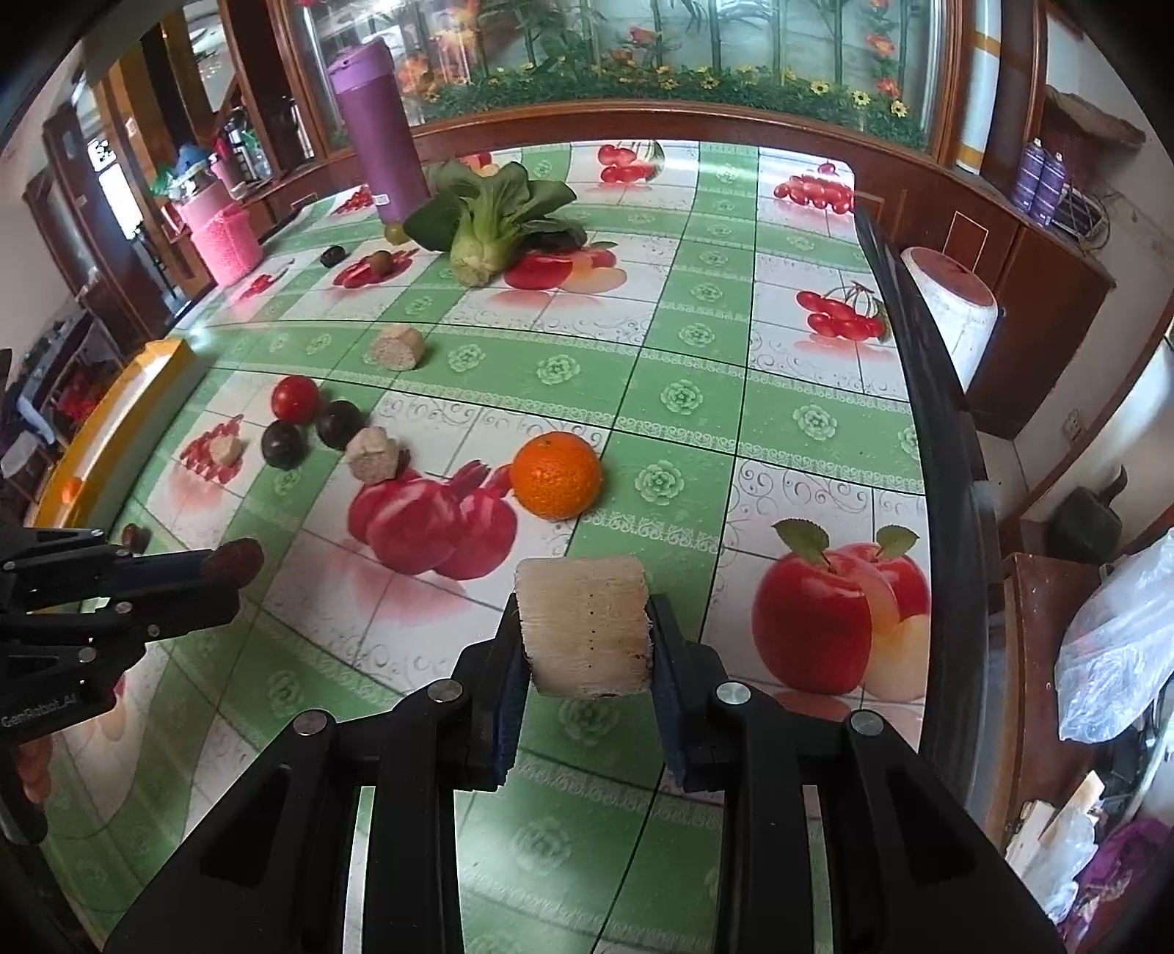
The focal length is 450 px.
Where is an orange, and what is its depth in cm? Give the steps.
Location: (556, 475)
Edges: (514, 490), (599, 462)
Size in pixels = sqrt((599 - 514)^2 + (490 - 462)^2) = 89 px
Actual size: about 3.4 cm
Distance from the camera = focal length * actual size / size in pixels = 450 * 3.4 / 89 = 17.2 cm
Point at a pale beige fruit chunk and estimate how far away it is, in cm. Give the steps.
Location: (585, 624)
Edges: (521, 630), (648, 622)
Size in pixels = sqrt((648 - 521)^2 + (630 - 622)^2) = 127 px
Actual size: about 2.8 cm
Distance from the camera = focal length * actual size / size in pixels = 450 * 2.8 / 127 = 9.9 cm
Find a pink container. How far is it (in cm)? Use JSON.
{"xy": [238, 253], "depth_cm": 39.5}
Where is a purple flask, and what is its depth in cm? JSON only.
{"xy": [397, 164], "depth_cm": 34.9}
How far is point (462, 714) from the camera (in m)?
0.07
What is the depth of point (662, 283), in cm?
27.2
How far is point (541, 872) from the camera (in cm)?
11.1
